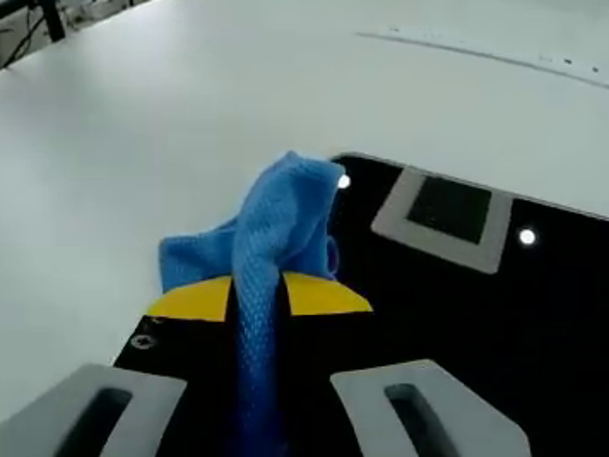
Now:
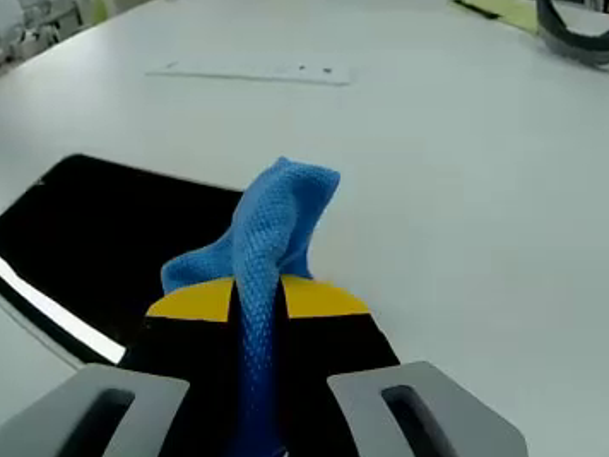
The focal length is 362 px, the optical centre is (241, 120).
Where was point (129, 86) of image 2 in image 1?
[344, 47]
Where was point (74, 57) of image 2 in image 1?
[210, 5]
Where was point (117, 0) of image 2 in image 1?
out of view
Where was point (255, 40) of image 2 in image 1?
[474, 15]
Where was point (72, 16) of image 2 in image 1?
out of view
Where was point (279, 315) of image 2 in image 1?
on the gripper
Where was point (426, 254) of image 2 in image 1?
out of view
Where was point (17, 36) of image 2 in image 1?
out of view
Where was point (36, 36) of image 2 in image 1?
out of view
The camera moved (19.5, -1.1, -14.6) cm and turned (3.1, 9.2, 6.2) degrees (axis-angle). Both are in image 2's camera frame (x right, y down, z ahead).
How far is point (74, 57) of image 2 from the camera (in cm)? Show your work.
Same point in image 1: (210, 5)
Lens distortion: too large to triangulate
Depth ≈ 69.8 cm
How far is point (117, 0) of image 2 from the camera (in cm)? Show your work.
Same point in image 1: out of view, so can't triangulate
Depth ≈ 349.5 cm
